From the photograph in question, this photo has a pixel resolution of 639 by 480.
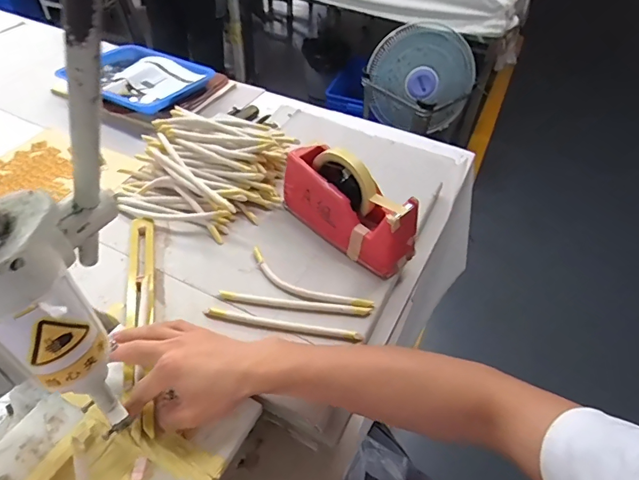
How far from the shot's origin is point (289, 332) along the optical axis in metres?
0.50

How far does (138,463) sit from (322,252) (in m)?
0.32

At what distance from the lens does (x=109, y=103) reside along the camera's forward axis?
856 mm

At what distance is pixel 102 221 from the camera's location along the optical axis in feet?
1.10

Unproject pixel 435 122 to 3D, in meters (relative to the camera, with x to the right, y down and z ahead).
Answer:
(0.463, -0.468, 1.704)

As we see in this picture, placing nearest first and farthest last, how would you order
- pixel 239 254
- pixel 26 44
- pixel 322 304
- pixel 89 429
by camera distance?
1. pixel 89 429
2. pixel 322 304
3. pixel 239 254
4. pixel 26 44

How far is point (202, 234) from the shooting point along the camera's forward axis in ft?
1.96

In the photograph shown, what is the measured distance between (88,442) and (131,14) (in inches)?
90.56

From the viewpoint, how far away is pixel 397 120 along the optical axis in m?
1.65

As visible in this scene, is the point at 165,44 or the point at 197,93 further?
the point at 165,44

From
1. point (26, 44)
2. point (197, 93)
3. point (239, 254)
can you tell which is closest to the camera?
point (239, 254)

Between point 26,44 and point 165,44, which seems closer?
point 26,44

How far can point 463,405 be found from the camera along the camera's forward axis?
38.3 cm

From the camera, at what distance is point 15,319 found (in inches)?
9.58

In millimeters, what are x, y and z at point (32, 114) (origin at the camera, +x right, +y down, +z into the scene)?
(-585, -255, 869)

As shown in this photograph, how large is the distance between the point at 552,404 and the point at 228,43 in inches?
80.93

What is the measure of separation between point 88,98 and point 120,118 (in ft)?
2.25

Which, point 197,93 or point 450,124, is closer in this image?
point 197,93

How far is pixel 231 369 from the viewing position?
1.311 feet

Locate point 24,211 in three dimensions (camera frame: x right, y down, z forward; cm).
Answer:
(-16.7, -1.6, 24.2)

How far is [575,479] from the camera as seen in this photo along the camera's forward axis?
289 mm

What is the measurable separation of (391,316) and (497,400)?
0.21m

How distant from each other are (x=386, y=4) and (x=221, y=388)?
1799mm
